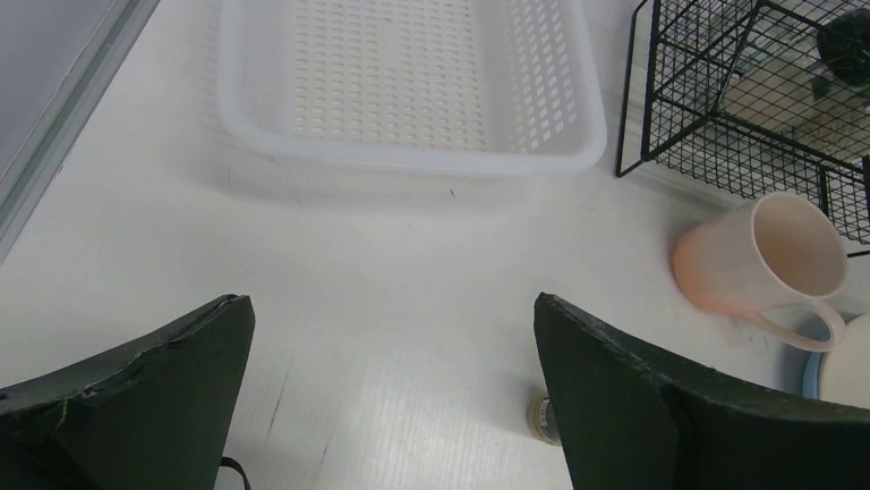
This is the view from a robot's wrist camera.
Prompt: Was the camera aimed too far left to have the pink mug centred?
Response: yes

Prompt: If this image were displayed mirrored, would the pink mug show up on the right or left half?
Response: left

